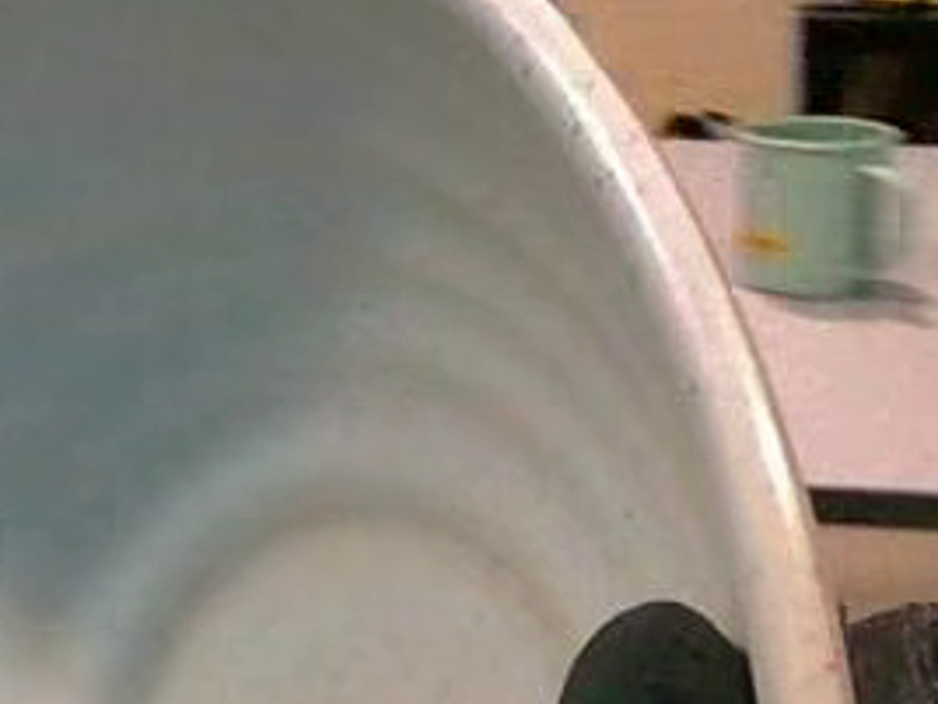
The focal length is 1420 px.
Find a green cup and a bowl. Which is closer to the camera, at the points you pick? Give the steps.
Green cup: pixel (820, 187), depth ≈ 77.6 cm
Bowl: pixel (152, 344), depth ≈ 13.5 cm
Compare the depths: 13.5 < 77.6
Closer: bowl
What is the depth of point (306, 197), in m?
0.118
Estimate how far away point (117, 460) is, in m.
0.141
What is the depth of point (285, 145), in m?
0.115
